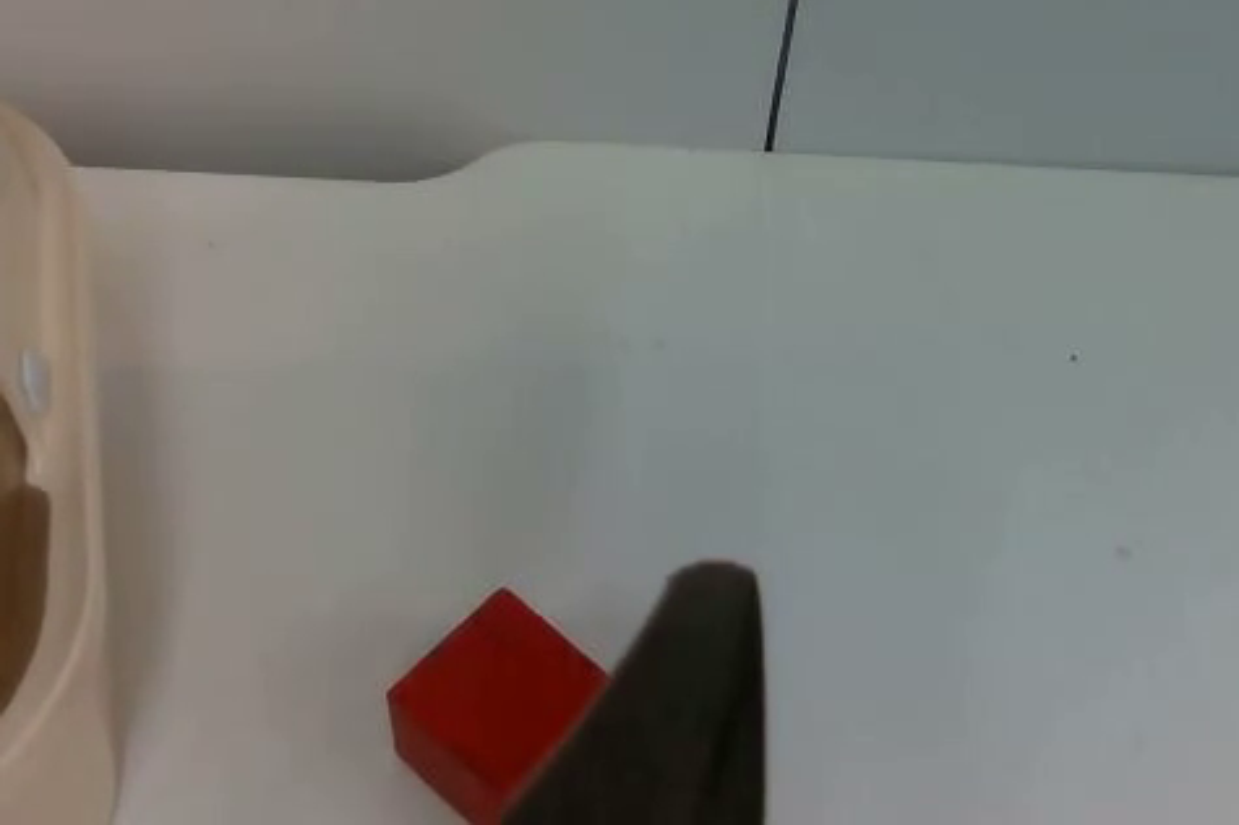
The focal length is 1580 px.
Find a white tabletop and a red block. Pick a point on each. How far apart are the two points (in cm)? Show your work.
White tabletop: at (1094, 460), depth ~ 64.5 cm
Red block: at (494, 700), depth ~ 49.5 cm
Offset across the image ~ 21.7 cm
Depth offset = 64.5 - 49.5 = 15.0 cm
Total distance = sqrt(offset across the image**2 + depth offset**2) = sqrt(21.7**2 + 15.0**2) = 26.4 cm
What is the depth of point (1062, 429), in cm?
65.4
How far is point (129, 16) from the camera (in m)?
0.65
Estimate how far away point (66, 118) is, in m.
0.69
